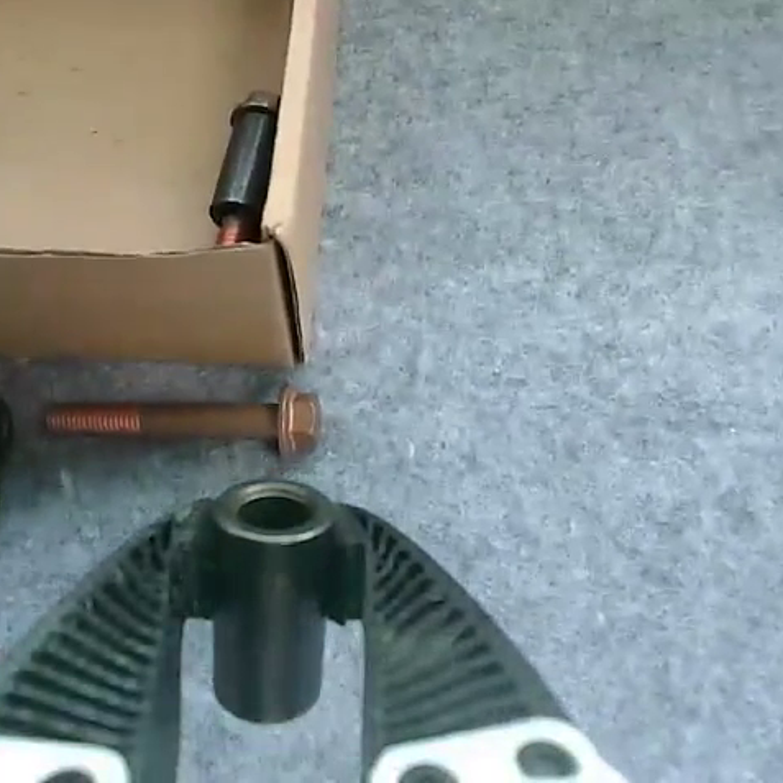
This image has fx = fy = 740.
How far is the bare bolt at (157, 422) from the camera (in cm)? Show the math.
Real span: about 7.3 cm
Opposite edges: (46, 422), (319, 422)
Apparent span = 319 - 46 = 273 px
Depth = focal length * real span / apparent span = 740 * 7.3 / 273 = 19.8 cm
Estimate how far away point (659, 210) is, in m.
0.23
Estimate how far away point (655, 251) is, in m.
0.23
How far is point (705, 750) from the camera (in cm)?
17.3
